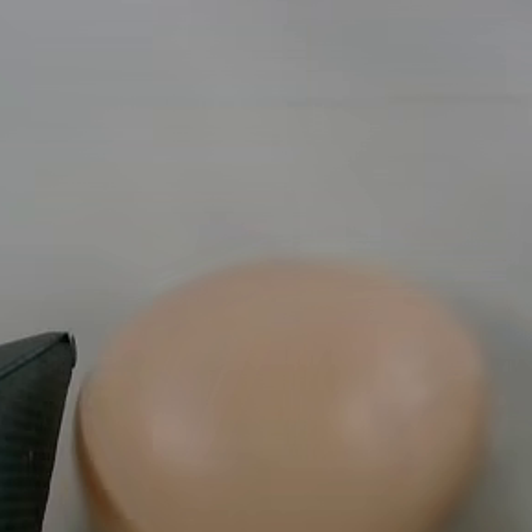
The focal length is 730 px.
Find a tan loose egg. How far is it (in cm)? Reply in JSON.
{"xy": [280, 422], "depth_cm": 8.5}
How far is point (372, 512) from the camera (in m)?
0.09
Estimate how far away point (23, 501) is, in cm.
7.8
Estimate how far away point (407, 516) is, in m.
0.09
